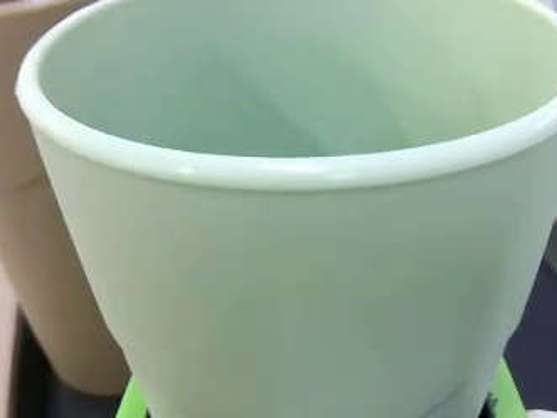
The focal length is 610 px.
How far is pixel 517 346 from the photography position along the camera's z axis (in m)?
0.244

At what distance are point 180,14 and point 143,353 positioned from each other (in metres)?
0.062

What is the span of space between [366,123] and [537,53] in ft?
0.142

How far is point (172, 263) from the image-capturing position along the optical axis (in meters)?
0.064

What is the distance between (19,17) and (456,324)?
0.123 m

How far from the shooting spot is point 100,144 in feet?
0.194

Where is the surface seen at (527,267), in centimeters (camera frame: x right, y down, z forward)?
(3.2, 0.8, 7.5)

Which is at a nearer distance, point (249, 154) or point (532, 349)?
point (249, 154)

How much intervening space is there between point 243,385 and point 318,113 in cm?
6.7

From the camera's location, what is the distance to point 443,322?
70 millimetres

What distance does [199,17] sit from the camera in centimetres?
11.1

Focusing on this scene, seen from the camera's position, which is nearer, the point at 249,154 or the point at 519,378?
the point at 249,154

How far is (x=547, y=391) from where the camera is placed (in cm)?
22.3

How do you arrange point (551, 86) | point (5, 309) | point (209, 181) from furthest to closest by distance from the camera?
point (5, 309)
point (551, 86)
point (209, 181)

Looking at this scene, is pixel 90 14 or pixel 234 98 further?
pixel 234 98

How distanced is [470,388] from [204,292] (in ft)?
0.152

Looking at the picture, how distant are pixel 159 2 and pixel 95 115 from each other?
24mm

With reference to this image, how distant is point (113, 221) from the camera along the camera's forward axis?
64 millimetres

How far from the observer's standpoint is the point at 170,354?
0.077 m

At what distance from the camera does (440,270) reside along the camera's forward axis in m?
0.063

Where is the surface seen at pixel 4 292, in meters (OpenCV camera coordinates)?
(-0.140, 0.044, 0.291)

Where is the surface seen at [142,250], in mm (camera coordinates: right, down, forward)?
(-15, 4, 65)

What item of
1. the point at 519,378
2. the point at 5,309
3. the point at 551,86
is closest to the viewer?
the point at 551,86
